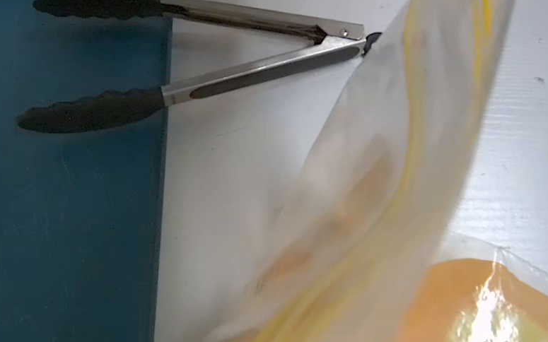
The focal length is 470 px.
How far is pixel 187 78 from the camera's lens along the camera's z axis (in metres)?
0.327

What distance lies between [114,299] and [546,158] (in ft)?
0.880

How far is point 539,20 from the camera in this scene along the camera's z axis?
34.5 centimetres

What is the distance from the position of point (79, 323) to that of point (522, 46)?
325 millimetres

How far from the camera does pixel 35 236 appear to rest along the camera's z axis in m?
0.277

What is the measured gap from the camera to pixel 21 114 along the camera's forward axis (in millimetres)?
304

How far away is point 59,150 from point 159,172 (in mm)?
71

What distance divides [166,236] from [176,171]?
0.134 feet

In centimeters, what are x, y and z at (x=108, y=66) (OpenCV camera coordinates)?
(-12.0, -7.0, 32.6)

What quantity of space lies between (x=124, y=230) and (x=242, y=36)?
155 mm

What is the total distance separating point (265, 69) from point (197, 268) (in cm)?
13.0

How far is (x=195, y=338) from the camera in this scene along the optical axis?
0.262 meters

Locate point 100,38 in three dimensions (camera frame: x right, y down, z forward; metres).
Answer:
(-0.130, -0.092, 0.335)

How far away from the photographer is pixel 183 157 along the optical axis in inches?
11.97

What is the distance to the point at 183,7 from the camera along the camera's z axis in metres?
0.328

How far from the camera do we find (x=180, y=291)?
0.892 ft

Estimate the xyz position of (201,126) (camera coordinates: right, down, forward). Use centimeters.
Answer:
(-5.1, -2.8, 31.4)

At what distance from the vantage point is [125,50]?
33.2cm
